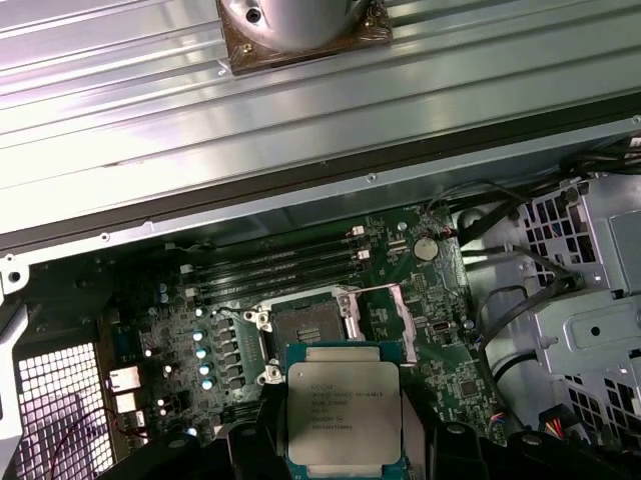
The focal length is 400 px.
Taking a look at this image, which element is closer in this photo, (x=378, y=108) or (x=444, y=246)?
(x=444, y=246)

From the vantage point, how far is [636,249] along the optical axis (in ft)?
0.850

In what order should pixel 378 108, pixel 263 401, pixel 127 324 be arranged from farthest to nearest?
pixel 378 108
pixel 127 324
pixel 263 401

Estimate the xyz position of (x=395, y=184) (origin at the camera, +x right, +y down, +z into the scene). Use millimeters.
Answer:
(38, -31, 204)

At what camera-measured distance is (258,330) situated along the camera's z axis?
0.335 metres

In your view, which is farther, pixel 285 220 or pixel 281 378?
pixel 281 378

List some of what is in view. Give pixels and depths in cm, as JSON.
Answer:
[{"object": "cpu cover", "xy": [388, 309], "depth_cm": 34.0}]

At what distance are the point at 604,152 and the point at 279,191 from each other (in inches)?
8.86

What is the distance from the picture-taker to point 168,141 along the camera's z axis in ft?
1.259

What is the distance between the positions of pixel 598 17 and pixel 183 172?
0.430 meters

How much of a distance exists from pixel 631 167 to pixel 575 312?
0.325 ft

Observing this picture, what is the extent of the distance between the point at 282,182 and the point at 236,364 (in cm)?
19.9

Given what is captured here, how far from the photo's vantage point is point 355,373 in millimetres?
146

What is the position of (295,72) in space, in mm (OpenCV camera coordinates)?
(-24, -169, 386)

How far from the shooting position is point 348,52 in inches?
15.14

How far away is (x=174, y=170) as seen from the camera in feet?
1.251

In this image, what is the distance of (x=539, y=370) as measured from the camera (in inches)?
13.56

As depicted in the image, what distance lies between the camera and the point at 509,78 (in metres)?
0.379
